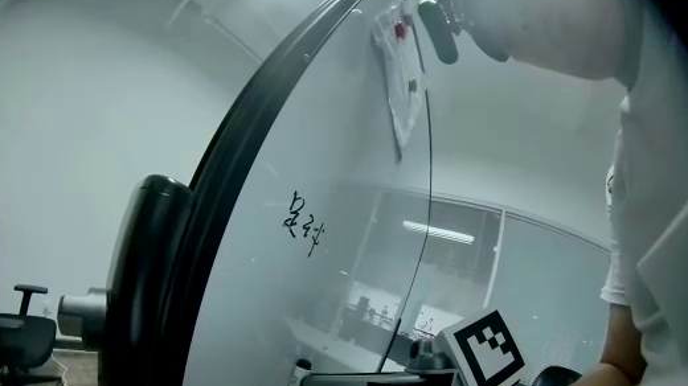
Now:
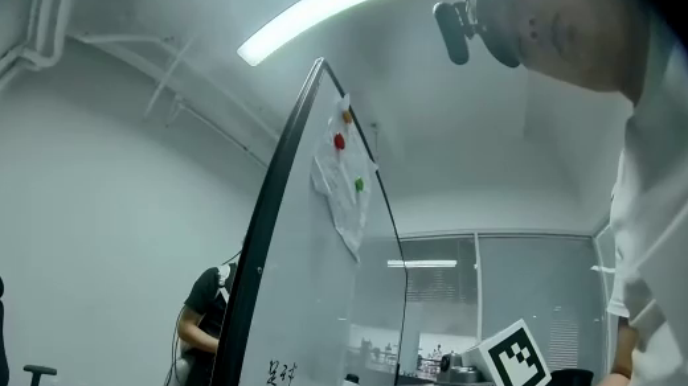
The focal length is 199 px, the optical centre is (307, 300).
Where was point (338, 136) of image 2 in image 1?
[399, 25]
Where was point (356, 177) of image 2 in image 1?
[411, 77]
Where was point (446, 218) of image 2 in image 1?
[477, 189]
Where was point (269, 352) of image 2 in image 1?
[293, 174]
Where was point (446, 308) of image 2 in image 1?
[456, 279]
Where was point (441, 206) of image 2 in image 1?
[474, 175]
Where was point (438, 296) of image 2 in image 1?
[450, 265]
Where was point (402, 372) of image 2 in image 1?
[397, 333]
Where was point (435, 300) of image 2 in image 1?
[447, 269]
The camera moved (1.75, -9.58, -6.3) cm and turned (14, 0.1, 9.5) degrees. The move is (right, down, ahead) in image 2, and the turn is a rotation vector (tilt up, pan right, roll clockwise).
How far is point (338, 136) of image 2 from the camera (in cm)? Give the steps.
Same point in image 1: (399, 25)
Lens distortion: too large to triangulate
Depth: about 28.2 cm
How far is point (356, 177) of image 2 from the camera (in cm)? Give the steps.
Same point in image 1: (411, 77)
Lens distortion: too large to triangulate
Depth: about 36.5 cm
